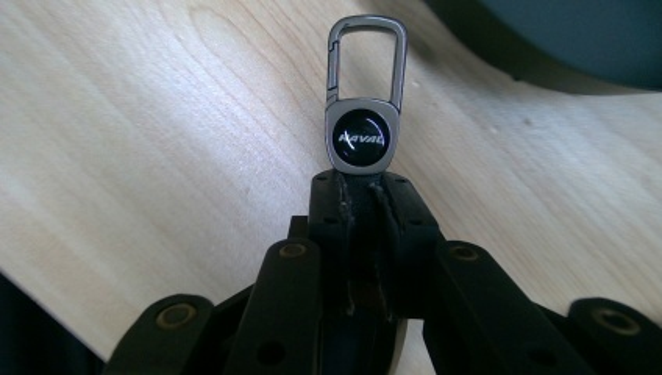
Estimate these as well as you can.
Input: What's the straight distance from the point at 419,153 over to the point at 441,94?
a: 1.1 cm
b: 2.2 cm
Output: b
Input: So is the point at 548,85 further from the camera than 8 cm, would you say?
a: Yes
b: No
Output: a
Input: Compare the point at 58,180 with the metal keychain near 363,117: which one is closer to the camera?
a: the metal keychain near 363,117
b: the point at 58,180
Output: a
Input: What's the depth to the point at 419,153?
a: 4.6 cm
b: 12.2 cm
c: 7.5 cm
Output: b
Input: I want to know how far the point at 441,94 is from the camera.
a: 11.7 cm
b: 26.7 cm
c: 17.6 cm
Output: a
